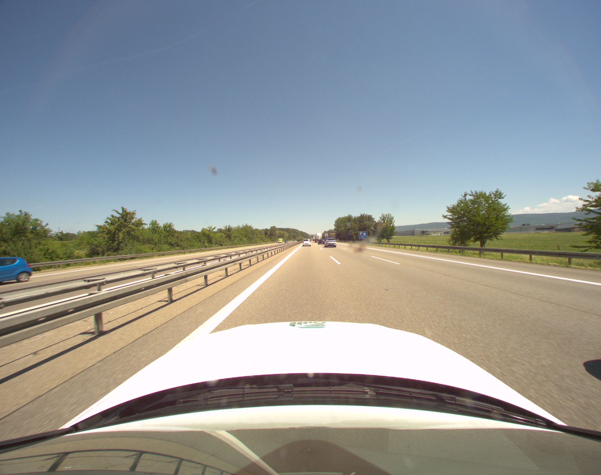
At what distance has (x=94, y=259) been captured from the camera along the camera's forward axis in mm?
23587

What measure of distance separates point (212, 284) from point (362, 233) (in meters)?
59.9

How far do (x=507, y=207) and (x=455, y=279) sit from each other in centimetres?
2303

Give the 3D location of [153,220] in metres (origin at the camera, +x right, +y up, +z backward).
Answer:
(-28.13, 2.83, -41.72)

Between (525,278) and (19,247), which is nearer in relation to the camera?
(525,278)

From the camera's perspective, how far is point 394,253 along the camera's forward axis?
21.7 m

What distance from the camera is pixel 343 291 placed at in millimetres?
6480

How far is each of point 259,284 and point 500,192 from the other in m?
27.7

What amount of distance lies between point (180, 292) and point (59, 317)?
4.06 meters

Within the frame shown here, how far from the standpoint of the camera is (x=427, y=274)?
9227 millimetres

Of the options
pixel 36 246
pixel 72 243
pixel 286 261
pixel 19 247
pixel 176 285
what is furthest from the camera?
pixel 72 243

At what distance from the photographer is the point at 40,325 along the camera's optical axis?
2.72 m

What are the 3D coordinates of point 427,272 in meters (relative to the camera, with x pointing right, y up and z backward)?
(5.39, -1.57, -9.83)

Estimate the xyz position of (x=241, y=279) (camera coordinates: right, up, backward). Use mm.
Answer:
(-2398, -1630, -8549)

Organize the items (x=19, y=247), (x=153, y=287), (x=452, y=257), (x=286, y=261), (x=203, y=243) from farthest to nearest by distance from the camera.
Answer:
(x=203, y=243), (x=19, y=247), (x=452, y=257), (x=286, y=261), (x=153, y=287)

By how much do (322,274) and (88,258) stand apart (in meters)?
28.9

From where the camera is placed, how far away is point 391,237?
5517 centimetres

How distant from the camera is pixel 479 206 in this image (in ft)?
78.4

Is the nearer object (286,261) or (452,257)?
(286,261)

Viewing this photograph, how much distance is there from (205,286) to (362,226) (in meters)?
67.4

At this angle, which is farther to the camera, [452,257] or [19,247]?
[19,247]

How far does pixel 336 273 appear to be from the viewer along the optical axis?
969cm

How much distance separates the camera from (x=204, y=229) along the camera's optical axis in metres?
58.9
